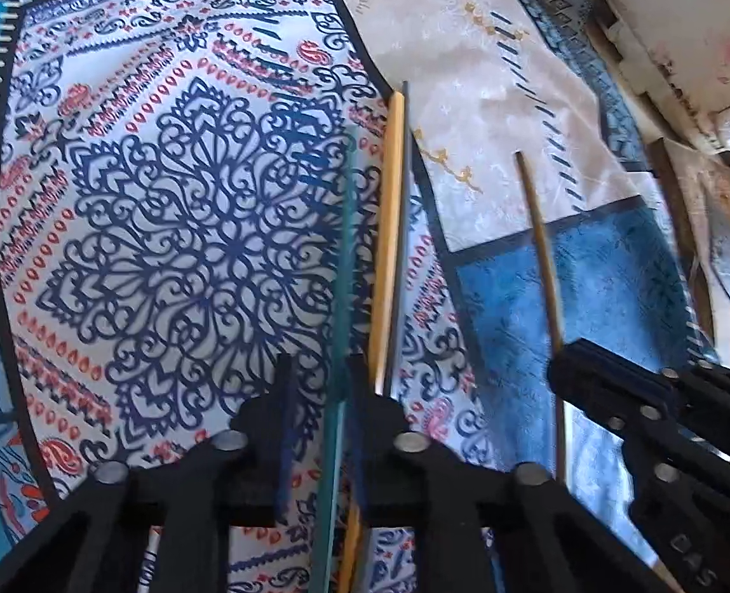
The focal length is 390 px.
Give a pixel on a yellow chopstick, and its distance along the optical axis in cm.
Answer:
(389,216), 13.9 cm

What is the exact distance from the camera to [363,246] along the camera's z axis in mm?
140

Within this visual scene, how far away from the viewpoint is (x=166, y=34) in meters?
0.126

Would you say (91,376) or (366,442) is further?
(91,376)

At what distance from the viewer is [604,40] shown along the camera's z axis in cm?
25.2

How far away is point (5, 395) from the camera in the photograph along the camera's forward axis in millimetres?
89

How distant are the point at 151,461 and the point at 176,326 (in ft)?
0.155

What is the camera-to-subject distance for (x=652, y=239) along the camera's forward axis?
199mm

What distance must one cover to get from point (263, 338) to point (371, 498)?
7.2 centimetres

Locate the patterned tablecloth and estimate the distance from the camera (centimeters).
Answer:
(196,146), 12.5 centimeters

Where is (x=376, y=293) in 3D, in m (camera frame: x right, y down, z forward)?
(0.004, -0.001, 0.134)

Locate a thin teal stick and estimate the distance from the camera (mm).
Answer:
(345,254), 138 mm

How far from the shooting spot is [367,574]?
12.2 centimetres

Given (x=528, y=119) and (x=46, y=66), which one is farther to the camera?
(x=528, y=119)

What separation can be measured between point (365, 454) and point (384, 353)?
5.6 centimetres

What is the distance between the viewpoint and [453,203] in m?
0.158

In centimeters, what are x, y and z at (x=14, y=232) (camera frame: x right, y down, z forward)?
(-12.5, -2.1, 9.6)

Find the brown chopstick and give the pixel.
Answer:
(539, 241)

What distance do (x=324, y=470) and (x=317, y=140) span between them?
120 millimetres

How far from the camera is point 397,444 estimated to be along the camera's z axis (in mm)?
80
